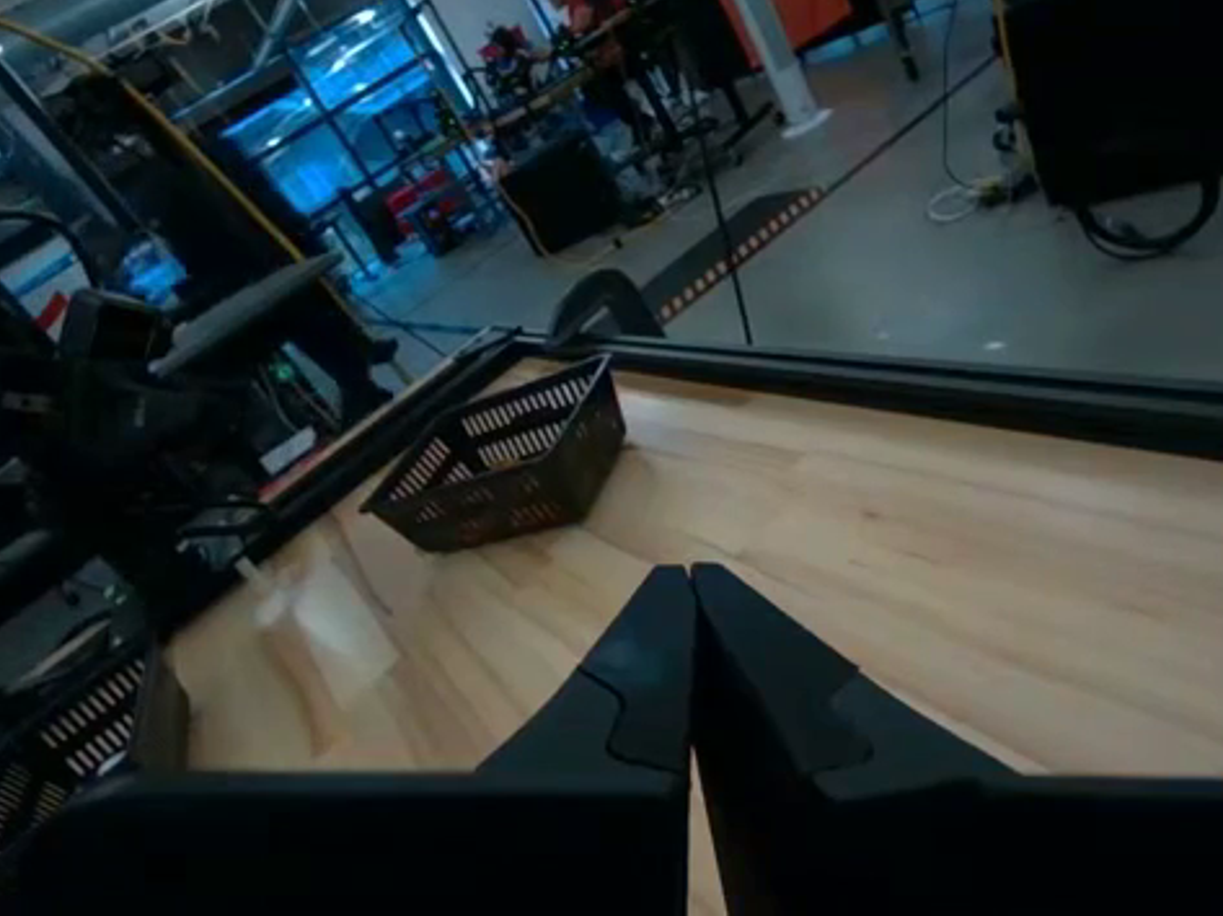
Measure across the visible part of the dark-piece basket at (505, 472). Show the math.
Real size ≈ 16.4 cm
Opposite edges: (379, 514), (624, 425)
Size in pixels = √((624 - 379)² + (514 - 425)²) = 261 px
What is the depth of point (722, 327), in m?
3.13
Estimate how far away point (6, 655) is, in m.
1.02
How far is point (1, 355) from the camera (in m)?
0.50
